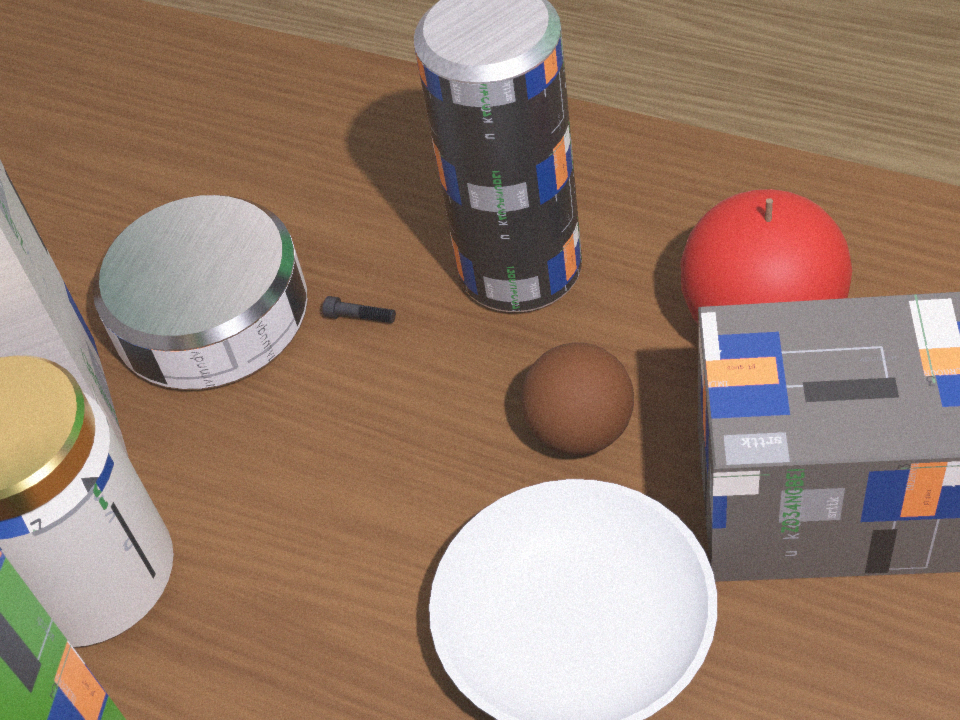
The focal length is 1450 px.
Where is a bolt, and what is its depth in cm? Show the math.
Location: (356, 310)
Edge pixels: (323, 305), (394, 317)
Size in pixels = sqrt((394 - 323)^2 + (317 - 305)^2) = 72 px
Actual size: about 3.1 cm
Depth = focal length * actual size / size in pixels = 1450 * 3.1 / 72 = 62.4 cm
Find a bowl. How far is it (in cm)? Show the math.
Location: (573, 604)
Edge pixels: (430, 599), (716, 599)
Size in pixels = 716 - 430 = 286 px
Actual size: about 9.8 cm
Depth = focal length * actual size / size in pixels = 1450 * 9.8 / 286 = 49.7 cm
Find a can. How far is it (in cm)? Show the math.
Location: (201, 292)
Edge pixels: (108, 332), (295, 252)
Size in pixels = sqrt((295 - 108)^2 + (332 - 252)^2) = 203 px
Actual size: about 8.2 cm
Depth = focal length * actual size / size in pixels = 1450 * 8.2 / 203 = 58.6 cm
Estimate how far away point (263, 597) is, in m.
0.54
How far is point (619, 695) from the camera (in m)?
0.49
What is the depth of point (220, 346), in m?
0.58
